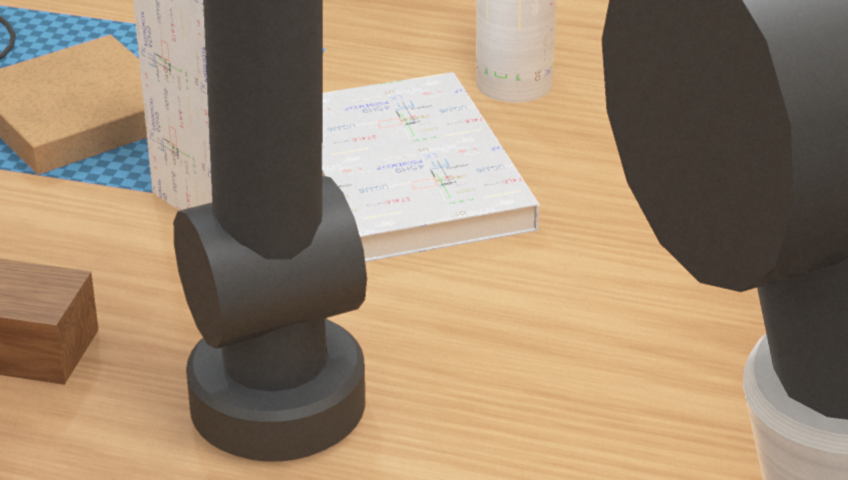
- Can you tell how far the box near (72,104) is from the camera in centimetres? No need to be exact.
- Roughly 130 centimetres.
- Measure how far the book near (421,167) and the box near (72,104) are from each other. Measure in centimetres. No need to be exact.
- Approximately 25 centimetres.
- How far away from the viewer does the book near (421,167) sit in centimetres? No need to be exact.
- 123 centimetres from the camera.
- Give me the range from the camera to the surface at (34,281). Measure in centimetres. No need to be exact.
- Roughly 110 centimetres.
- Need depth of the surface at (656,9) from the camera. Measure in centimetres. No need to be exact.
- Somewhere near 40 centimetres.
